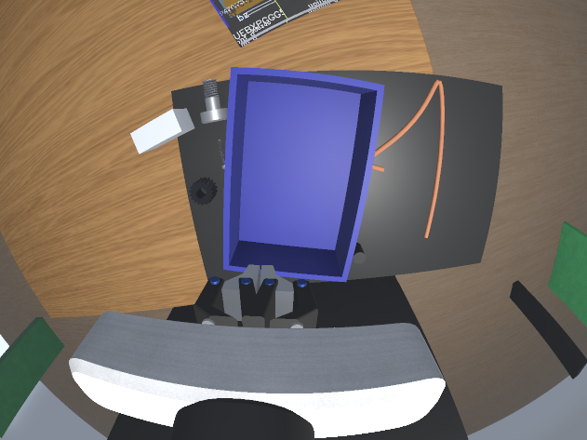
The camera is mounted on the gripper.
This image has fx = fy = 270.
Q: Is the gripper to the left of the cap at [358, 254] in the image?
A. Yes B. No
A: A
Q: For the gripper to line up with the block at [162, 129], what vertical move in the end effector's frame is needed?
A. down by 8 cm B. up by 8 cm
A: B
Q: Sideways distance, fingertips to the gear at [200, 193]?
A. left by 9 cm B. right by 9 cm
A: A
